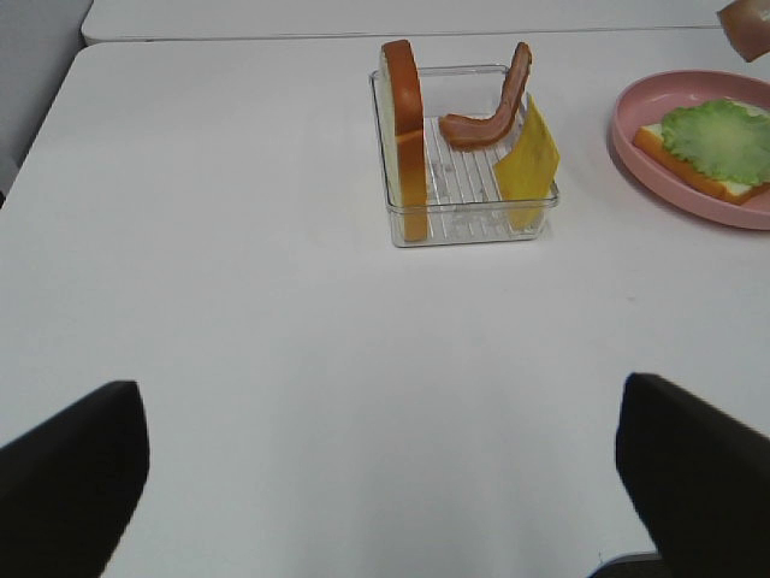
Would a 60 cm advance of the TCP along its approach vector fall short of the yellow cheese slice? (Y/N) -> N
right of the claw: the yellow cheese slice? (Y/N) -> Y
